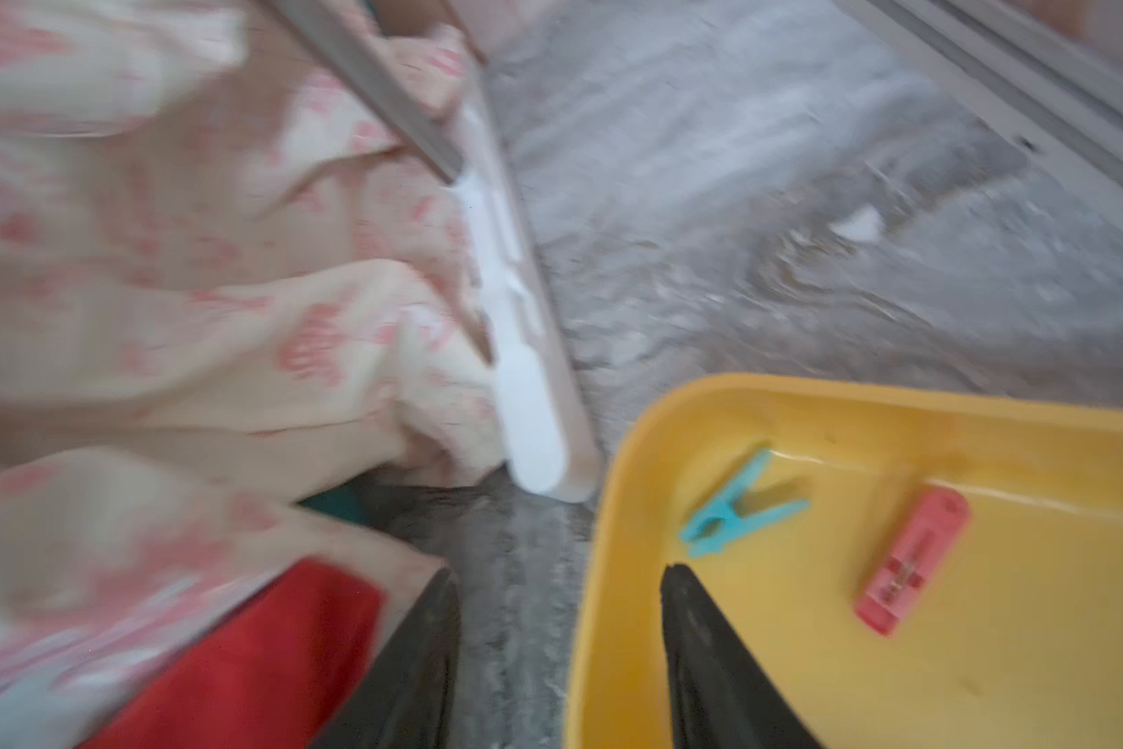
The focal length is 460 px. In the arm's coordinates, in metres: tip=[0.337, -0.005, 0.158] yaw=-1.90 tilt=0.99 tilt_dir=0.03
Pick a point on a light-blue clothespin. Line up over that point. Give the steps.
Light-blue clothespin: at (727, 513)
Going straight down, the gripper lands at: (718, 576)
Offset right in the picture ≈ 0.008 m
Offset up in the picture ≈ 0.025 m
Picture right, in the arm's axes = (cos(yaw), sin(yaw)) = (cos(-1.90), sin(-1.90)) = (-0.323, -0.946)
Picture up, in the arm's axes = (-sin(yaw), cos(yaw)) = (0.946, -0.323)
Move = offset right × picture right + offset up × picture up = 0.008 × (-0.323, -0.946) + 0.025 × (0.946, -0.323) = (0.021, -0.016) m
Goal = tip + move = (0.337, -0.005) + (0.021, -0.016) = (0.358, -0.021) m
Length of the move = √(0.021² + (-0.016)²) = 0.026 m
Lined up before moving (within 0.02 m)? 0.026 ≥ 0.02, so no
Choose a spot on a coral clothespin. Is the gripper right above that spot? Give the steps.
Coral clothespin: at (910, 561)
Going straight down, the gripper lands at: (718, 576)
Offset right in the picture ≈ 0.075 m
Offset up in the picture ≈ 0.007 m
Picture right, in the arm's axes = (cos(yaw), sin(yaw)) = (cos(-1.90), sin(-1.90)) = (-0.323, -0.946)
Picture up, in the arm's axes = (-sin(yaw), cos(yaw)) = (0.946, -0.323)
Move = offset right × picture right + offset up × picture up = 0.075 × (-0.323, -0.946) + 0.007 × (0.946, -0.323) = (-0.018, -0.073) m
Goal = tip + move = (0.337, -0.005) + (-0.018, -0.073) = (0.319, -0.078) m
Length of the move = √((-0.018)² + (-0.073)²) = 0.075 m
Lined up (within 0.02 m)? 0.075 ≥ 0.02, so no
